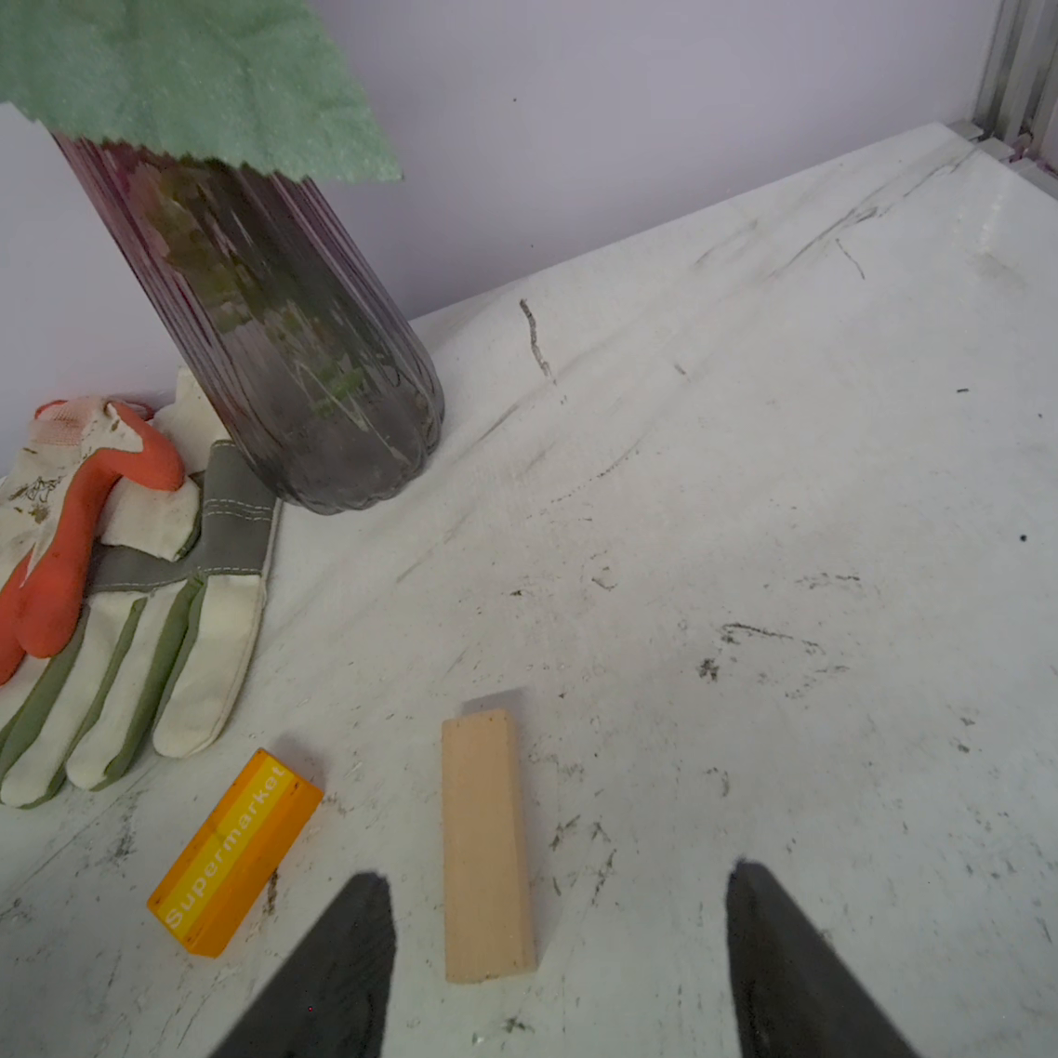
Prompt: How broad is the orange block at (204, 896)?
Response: About 3 centimetres

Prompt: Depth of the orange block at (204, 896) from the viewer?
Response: About 21 centimetres

